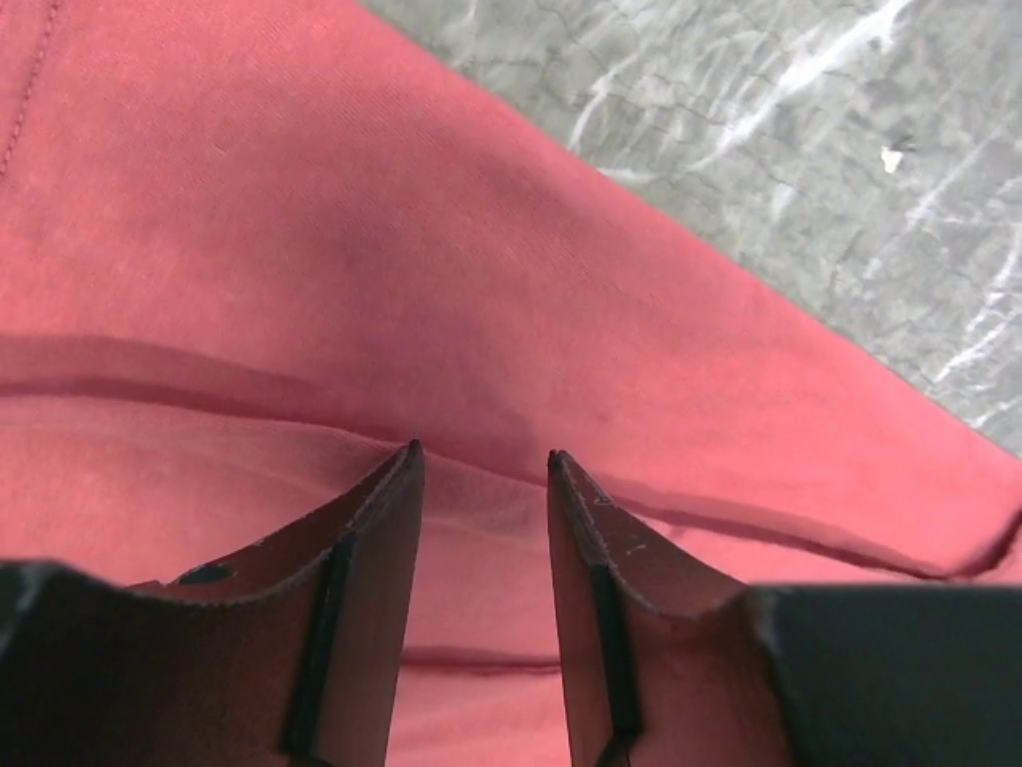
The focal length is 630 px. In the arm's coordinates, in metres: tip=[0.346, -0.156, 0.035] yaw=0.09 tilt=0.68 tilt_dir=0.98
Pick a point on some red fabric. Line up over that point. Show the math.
Red fabric: at (293, 251)
Spot straight below the gripper: (452, 428)
Error right in the picture ≈ -0.035 m
Error up in the picture ≈ 0.049 m
Picture right, in the arm's axes = (cos(yaw), sin(yaw)) = (cos(0.09), sin(0.09)) = (0.996, 0.090)
Picture up, in the arm's axes = (-sin(yaw), cos(yaw)) = (-0.090, 0.996)
Move = error right × picture right + error up × picture up = -0.035 × (0.996, 0.090) + 0.049 × (-0.090, 0.996) = (-0.039, 0.046) m
New position = tip + move = (0.346, -0.156) + (-0.039, 0.046) = (0.307, -0.110) m
Distance to move = √((-0.039)² + 0.046²) = 0.060 m
Already lined up (within 0.02 m)? 0.060 ≥ 0.02, so no
